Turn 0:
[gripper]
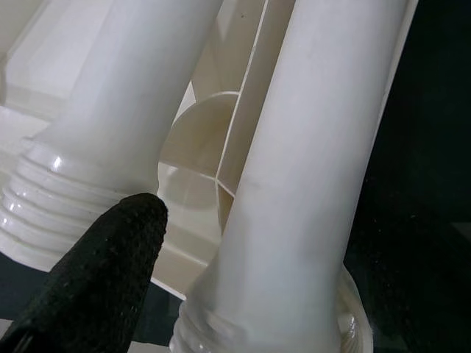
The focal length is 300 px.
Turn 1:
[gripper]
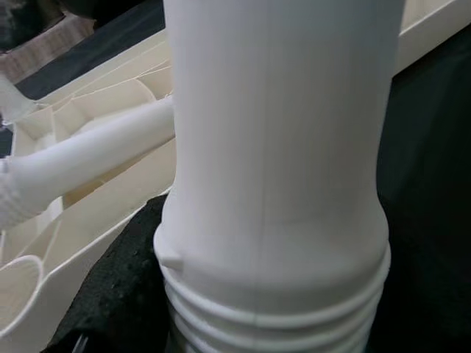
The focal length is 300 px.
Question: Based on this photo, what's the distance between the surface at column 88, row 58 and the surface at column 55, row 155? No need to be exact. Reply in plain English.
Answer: The surface at column 88, row 58 and the surface at column 55, row 155 sit about 466 mm from each other.

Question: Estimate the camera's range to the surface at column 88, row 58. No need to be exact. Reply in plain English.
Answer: The surface at column 88, row 58 sits 586 mm from the camera.

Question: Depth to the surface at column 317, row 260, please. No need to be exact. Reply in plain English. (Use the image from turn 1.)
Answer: Relative to the camera, the surface at column 317, row 260 sits at a depth of 56 mm.

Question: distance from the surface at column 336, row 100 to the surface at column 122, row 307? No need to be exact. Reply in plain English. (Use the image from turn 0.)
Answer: Taking depth into account, the surface at column 336, row 100 and the surface at column 122, row 307 are 75 mm apart.

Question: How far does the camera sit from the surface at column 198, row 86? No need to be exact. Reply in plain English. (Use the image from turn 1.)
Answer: The distance from the camera to the surface at column 198, row 86 is 58 mm.

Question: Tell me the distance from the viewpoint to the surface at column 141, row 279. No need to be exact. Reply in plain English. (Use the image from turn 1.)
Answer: The surface at column 141, row 279 is at a depth of 58 mm.

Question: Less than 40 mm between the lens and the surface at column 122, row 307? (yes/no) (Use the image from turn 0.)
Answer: no

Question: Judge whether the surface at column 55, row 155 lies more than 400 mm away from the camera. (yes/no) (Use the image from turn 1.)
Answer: no

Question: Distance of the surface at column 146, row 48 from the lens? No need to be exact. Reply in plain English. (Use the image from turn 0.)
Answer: The surface at column 146, row 48 has a depth from the camera of 95 mm.

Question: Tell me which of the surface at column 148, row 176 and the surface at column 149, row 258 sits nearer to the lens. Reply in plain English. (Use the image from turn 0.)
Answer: The nearer to the camera, of the surface at column 148, row 176 and the surface at column 149, row 258, is the surface at column 149, row 258.

